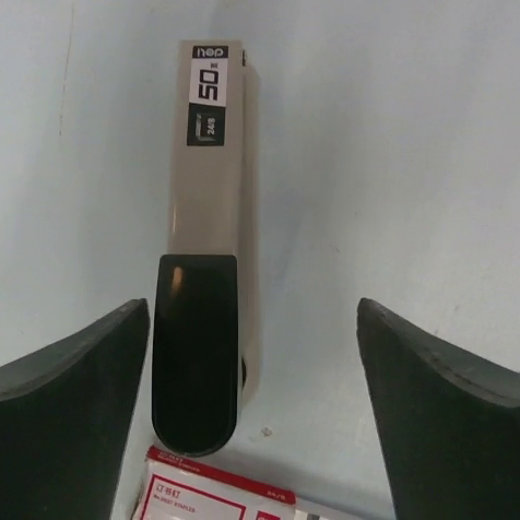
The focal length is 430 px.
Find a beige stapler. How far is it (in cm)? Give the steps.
Pixel: (209, 181)
Edges: (197, 455), (200, 42)
Apparent size = √((200 − 197)² + (455 − 42)²) = 413 px
Physical size ≈ 13.4 cm
Distance = focal length × physical size ÷ apparent size = 430 × 13.4 ÷ 413 = 14.0 cm
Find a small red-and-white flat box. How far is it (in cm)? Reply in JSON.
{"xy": [219, 493], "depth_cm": 17.6}
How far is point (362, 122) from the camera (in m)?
0.181
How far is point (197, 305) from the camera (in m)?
0.129
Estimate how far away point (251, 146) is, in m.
0.176
